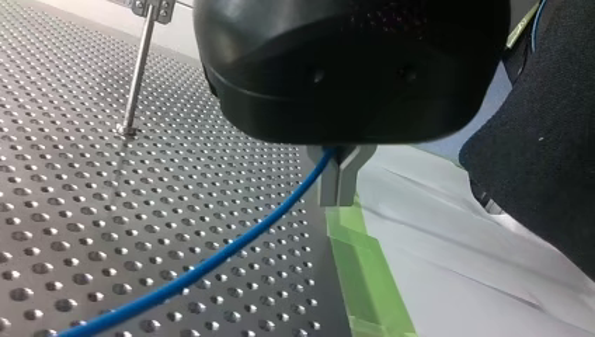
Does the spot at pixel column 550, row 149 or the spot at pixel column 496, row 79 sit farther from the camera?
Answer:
The spot at pixel column 496, row 79.
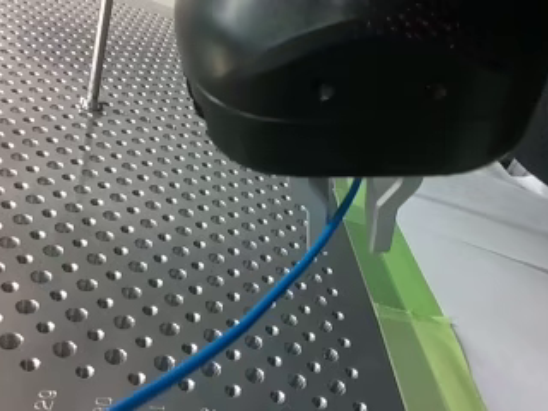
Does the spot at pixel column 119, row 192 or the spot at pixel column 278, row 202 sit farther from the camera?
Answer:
The spot at pixel column 278, row 202.
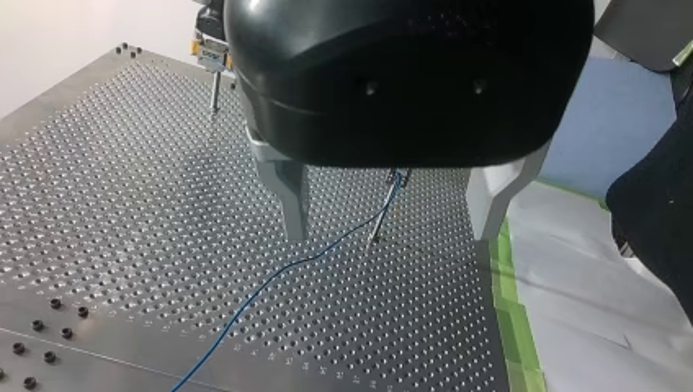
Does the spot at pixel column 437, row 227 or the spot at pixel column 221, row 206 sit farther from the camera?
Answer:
The spot at pixel column 437, row 227.
